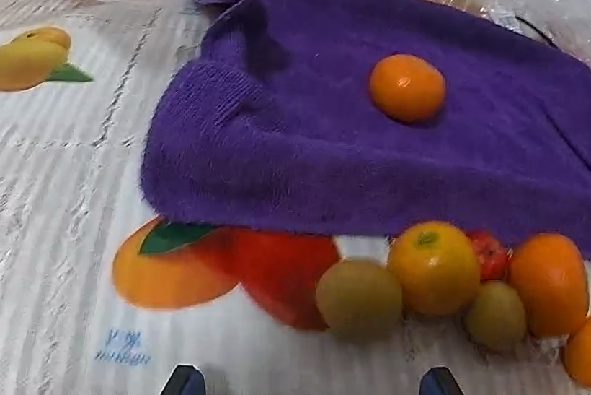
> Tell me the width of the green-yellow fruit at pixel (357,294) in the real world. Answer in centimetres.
About 2.8 cm
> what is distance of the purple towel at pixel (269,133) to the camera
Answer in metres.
About 0.139 m
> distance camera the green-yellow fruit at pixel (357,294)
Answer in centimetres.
About 13.6 cm
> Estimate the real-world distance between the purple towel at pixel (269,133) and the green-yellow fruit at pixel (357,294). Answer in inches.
About 2.3 in
